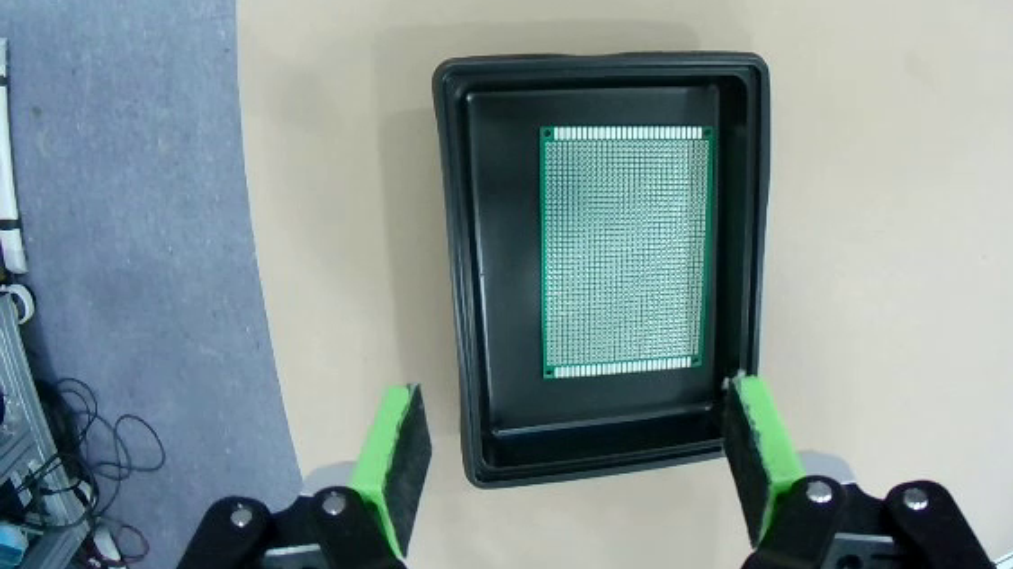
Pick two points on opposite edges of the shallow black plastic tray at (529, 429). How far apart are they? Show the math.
Physical span ≈ 13.4 cm
Edges: (451, 274), (762, 249)
Span in the image = √((762 - 451)² + (274 - 249)²) = 312 px
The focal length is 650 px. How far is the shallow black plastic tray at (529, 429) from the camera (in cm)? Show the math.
Distance from the camera = focal length · physical span / span in the image = 650 · 13.4 / 312 = 27.9 cm
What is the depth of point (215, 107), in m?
1.048
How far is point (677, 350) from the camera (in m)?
0.311
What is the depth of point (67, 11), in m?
0.949
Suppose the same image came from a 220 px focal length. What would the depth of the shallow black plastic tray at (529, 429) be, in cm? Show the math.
Distance from the camera = focal length · physical span / span in the image = 220 · 13.4 / 312 = 9.4 cm
